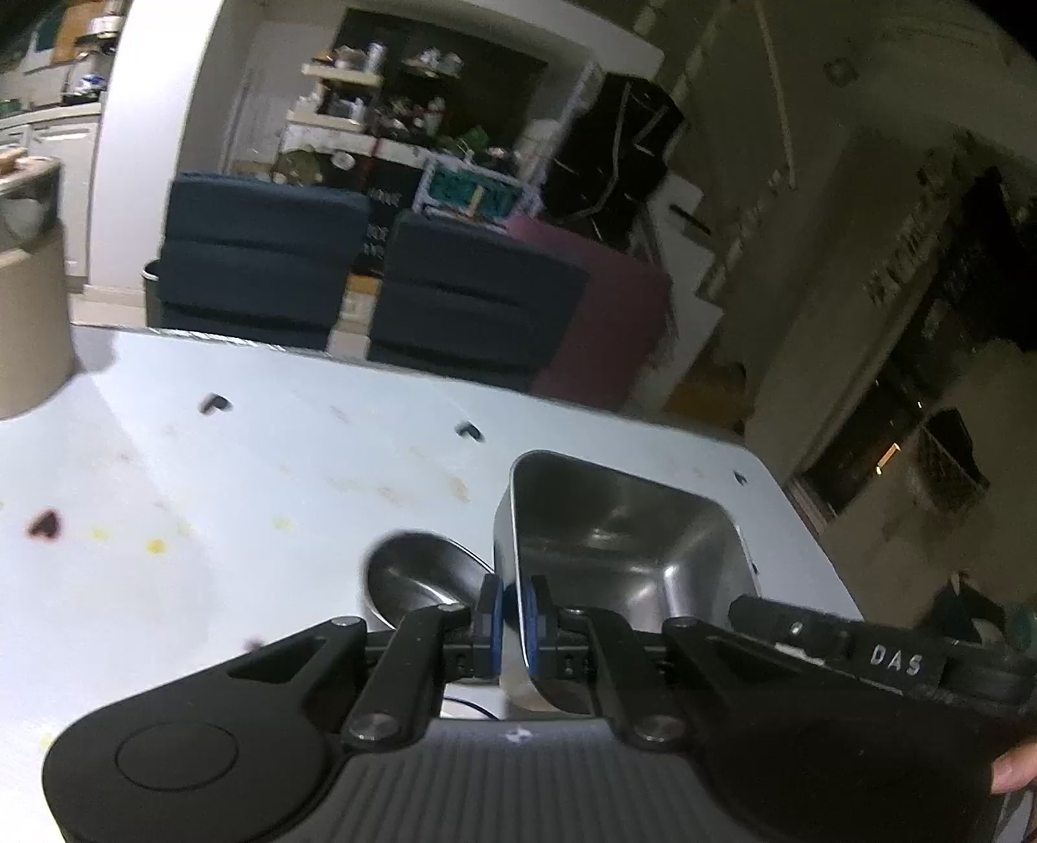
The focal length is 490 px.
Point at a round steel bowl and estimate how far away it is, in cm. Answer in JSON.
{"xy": [422, 574], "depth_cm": 32.8}
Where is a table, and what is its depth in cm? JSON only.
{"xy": [260, 467], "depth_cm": 35.2}
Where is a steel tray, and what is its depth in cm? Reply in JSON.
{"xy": [623, 551], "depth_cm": 22.4}
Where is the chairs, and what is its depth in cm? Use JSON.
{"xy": [260, 253], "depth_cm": 68.1}
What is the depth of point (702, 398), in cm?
260.9
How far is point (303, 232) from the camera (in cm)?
67.7
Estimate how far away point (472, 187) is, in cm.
160.3
